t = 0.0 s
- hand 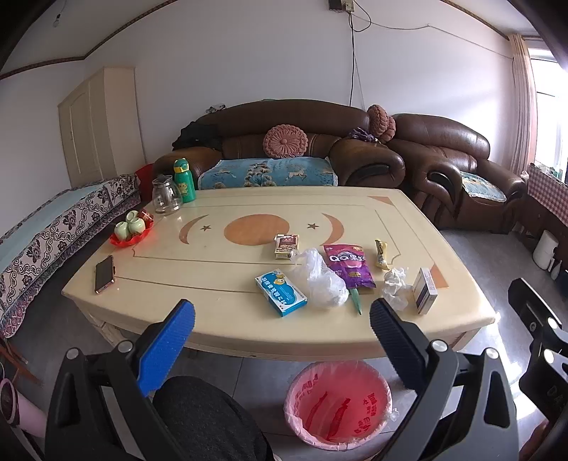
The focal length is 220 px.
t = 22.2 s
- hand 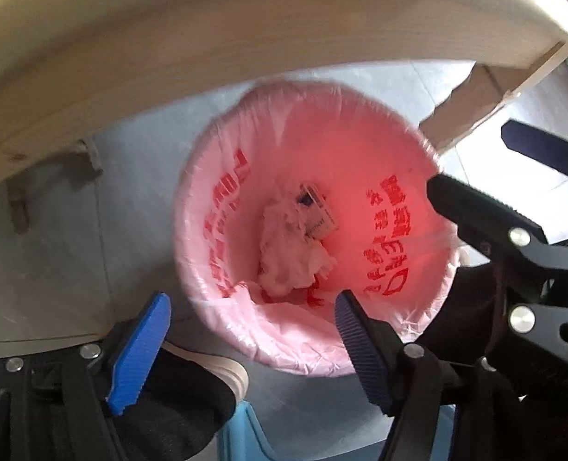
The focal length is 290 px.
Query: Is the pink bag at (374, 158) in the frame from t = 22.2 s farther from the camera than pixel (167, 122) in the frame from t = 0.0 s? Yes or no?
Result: No
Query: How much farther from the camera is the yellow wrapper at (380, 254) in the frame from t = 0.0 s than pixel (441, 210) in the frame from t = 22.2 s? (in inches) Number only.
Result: 16.3
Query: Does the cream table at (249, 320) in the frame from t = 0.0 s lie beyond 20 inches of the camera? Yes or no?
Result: No
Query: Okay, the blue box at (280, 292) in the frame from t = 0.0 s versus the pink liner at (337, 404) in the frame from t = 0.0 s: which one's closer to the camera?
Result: blue box
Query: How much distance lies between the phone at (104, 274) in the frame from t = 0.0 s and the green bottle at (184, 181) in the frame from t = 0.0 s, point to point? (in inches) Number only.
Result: 21.3
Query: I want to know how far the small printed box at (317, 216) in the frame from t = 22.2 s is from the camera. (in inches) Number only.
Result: 16.7
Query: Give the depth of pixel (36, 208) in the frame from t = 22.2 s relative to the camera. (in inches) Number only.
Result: 17.3
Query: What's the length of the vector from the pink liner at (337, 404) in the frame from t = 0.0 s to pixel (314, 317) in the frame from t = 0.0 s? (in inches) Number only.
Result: 18.3
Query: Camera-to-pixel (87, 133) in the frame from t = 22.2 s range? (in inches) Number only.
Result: 5.2
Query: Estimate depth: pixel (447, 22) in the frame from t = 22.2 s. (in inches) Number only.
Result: 4.6
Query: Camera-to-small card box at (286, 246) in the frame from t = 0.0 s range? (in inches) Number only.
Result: 22.6
